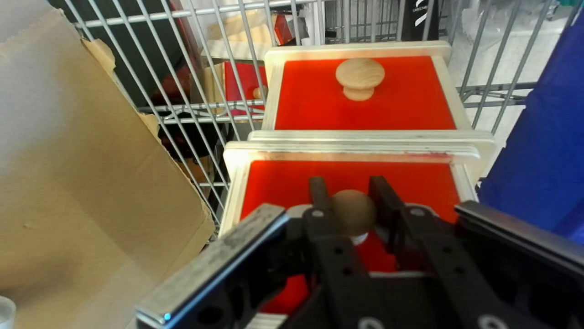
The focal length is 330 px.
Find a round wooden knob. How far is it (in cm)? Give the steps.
Location: (359, 71)
Edges: (353, 59), (371, 96)
Span in pixels = √((371 - 353)² + (96 - 59)²) = 41 px
Real span ≈ 3.0 cm
Distance = focal length · real span / span in pixels = 330 · 3.0 / 41 = 24.1 cm
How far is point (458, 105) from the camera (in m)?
0.212
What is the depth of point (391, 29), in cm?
87.9
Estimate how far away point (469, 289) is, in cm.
8.4
